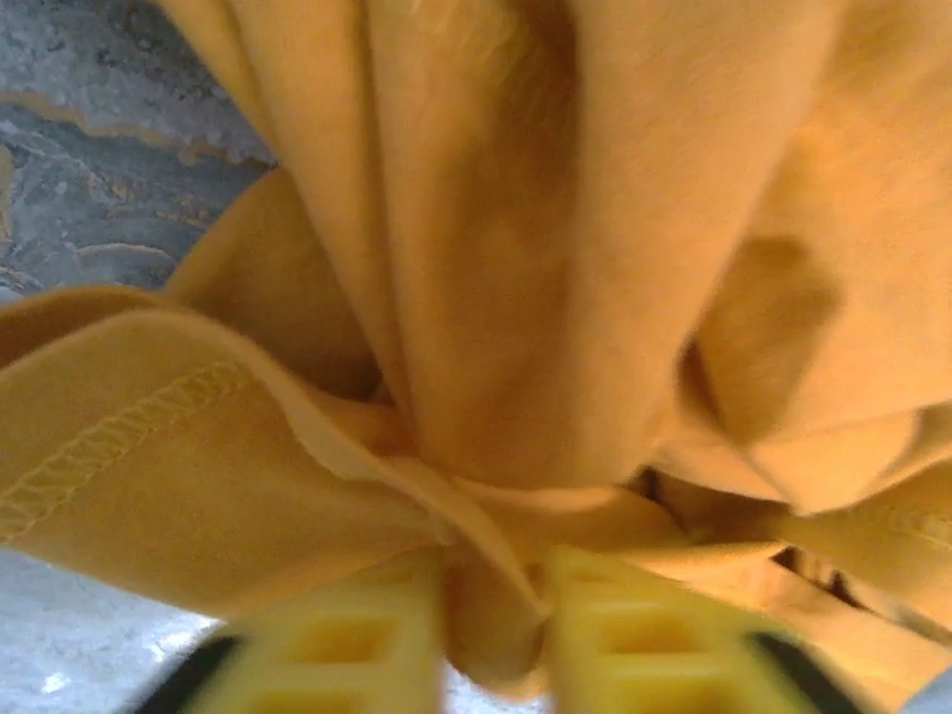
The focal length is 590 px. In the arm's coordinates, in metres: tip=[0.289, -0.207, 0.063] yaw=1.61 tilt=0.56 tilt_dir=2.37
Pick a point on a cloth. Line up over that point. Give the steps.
Cloth: at (613, 238)
Where the gripper would land: (491, 577)
Offset right in the picture ≈ 0.000 m
Offset up in the picture ≈ 0.050 m
Picture right, in the arm's axes = (cos(yaw), sin(yaw)) = (cos(1.61), sin(1.61)) = (-0.039, 0.999)
Picture up, in the arm's axes = (-sin(yaw), cos(yaw)) = (-0.999, -0.039)
Move = offset right × picture right + offset up × picture up = 0.000 × (-0.039, 0.999) + 0.050 × (-0.999, -0.039) = (-0.050, -0.002) m
New position = tip + move = (0.289, -0.207) + (-0.050, -0.002) = (0.239, -0.209) m
Distance to move = √((-0.050)² + (-0.002)²) = 0.050 m
Lined up before moving (within 0.02 m)? 0.050 ≥ 0.02, so no
